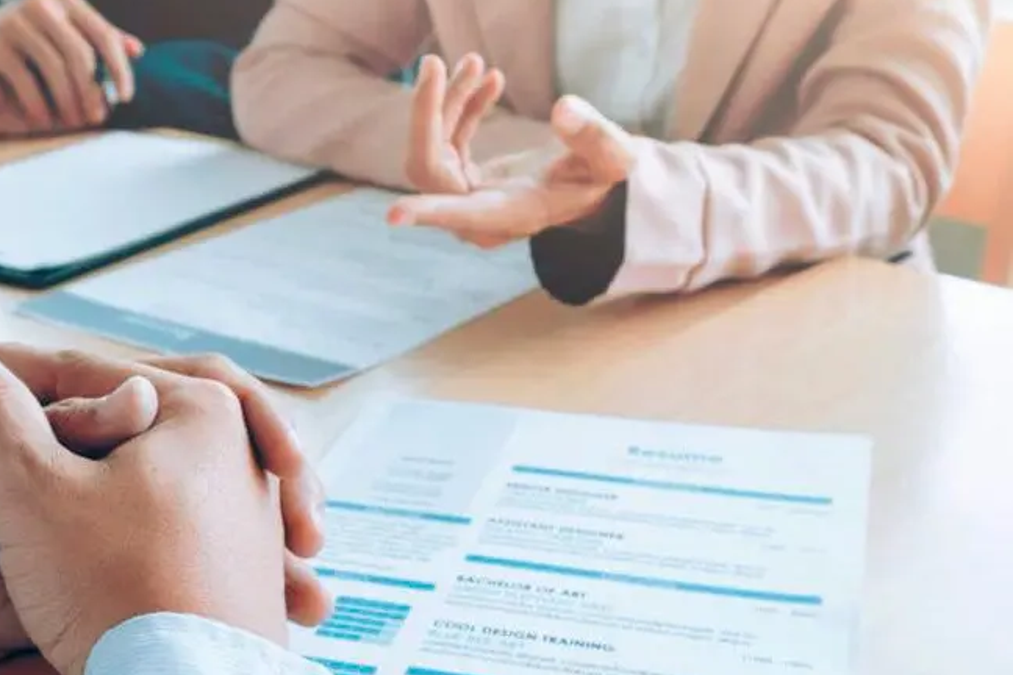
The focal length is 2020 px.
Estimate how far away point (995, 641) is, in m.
0.774
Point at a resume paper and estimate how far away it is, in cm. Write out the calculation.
Pixel: (297, 292)
Opposite edges: (25, 311), (532, 274)
Size in pixels = sqrt((532 - 25)^2 + (311 - 274)^2) = 508 px
Physical size ≈ 27.0 cm
Distance from the camera = focal length * physical size / size in pixels = 2020 * 27.0 / 508 = 107.4 cm
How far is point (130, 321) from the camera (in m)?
1.038
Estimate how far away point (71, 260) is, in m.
1.109
